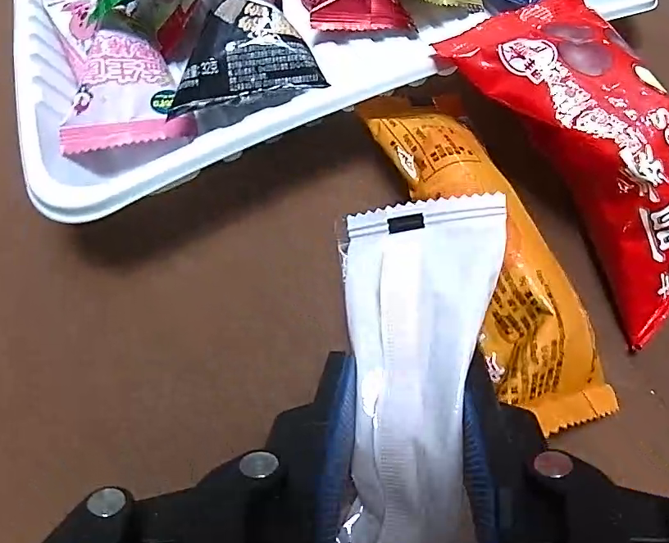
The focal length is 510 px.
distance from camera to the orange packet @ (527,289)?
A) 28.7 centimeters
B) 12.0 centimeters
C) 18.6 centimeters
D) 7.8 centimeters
B) 12.0 centimeters
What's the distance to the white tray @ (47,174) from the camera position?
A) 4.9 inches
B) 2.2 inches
A) 4.9 inches
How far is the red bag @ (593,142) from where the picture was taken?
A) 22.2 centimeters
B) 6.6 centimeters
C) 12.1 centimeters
C) 12.1 centimeters
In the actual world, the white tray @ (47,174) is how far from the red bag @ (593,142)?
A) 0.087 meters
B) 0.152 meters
B) 0.152 meters
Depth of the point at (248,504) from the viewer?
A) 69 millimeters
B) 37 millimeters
A) 69 millimeters
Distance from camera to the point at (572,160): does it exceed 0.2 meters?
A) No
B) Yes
A) No
